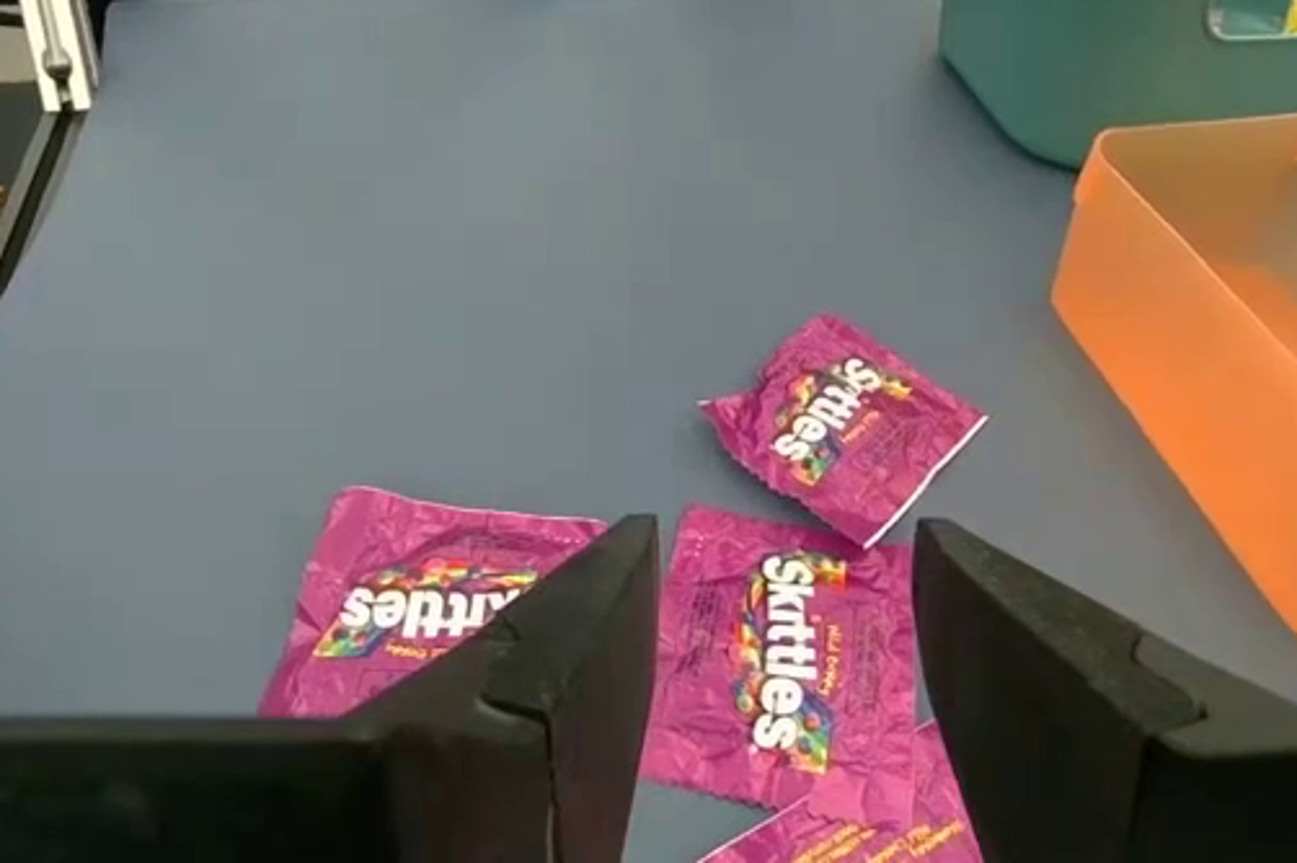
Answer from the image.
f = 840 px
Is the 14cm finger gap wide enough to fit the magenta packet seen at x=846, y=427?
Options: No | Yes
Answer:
Yes
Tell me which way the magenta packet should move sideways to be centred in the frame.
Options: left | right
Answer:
left
